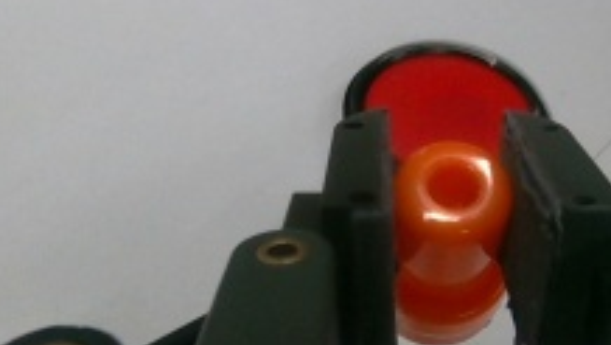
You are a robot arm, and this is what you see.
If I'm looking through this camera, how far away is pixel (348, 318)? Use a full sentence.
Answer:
From where the picture was taken, pixel (348, 318) is about 3.3in away.
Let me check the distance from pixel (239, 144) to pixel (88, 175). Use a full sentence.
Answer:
Measured in 3D, the distance from pixel (239, 144) to pixel (88, 175) is 1.8in.
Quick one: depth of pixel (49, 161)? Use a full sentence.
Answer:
Pixel (49, 161) is at a depth of 7.7in.
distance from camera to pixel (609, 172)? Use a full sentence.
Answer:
Pixel (609, 172) appears at a camera distance of 7.6in.
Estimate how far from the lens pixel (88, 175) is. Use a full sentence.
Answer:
In camera coordinates, pixel (88, 175) has a depth of 7.6in.
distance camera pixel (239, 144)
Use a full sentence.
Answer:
From where the picture was taken, pixel (239, 144) is about 7.9in away.
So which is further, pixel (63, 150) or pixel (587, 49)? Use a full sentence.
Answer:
Depth comparison of pixel (63, 150) and pixel (587, 49): the farther is pixel (587, 49).
